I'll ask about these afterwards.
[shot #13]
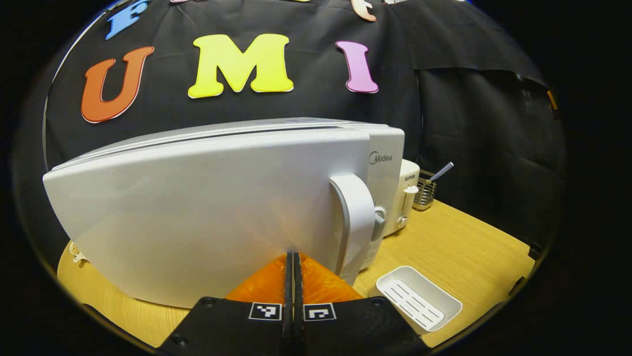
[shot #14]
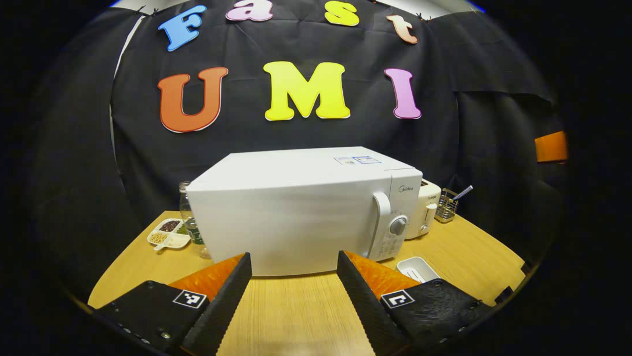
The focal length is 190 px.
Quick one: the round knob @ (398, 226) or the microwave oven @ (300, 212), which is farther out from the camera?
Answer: The round knob.
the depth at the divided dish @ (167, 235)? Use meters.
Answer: Around 0.388 m.
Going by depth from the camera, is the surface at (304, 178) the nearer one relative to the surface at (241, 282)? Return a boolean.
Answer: False
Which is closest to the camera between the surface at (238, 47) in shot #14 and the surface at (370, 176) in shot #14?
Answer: The surface at (370, 176) in shot #14.
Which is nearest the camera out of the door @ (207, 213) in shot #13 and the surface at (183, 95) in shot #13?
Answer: The door @ (207, 213) in shot #13.
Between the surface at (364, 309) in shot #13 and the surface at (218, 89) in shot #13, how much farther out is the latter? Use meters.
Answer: Around 0.379 m.
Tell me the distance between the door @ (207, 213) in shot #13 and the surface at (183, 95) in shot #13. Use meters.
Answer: Around 0.522 m.
